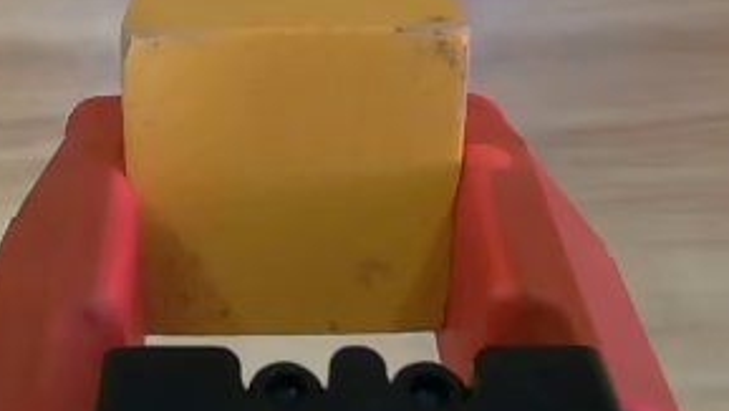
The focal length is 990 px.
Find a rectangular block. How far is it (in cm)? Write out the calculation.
Location: (291, 74)
Edge pixels: (127, 139), (460, 139)
Apparent size = 460 - 127 = 333 px
True size: about 4.1 cm
Depth = focal length * true size / apparent size = 990 * 4.1 / 333 = 12.2 cm
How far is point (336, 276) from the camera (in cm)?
12.7
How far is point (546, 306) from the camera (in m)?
0.100
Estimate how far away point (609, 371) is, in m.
0.083
